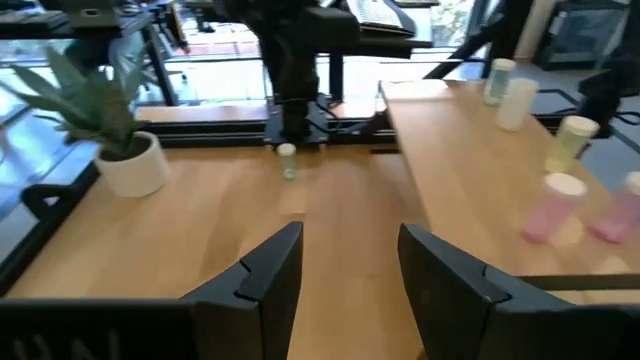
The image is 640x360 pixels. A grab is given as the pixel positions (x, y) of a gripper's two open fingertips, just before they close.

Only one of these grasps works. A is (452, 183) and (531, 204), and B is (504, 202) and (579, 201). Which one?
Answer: B

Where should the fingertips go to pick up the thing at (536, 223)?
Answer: [[519, 197], [583, 226]]

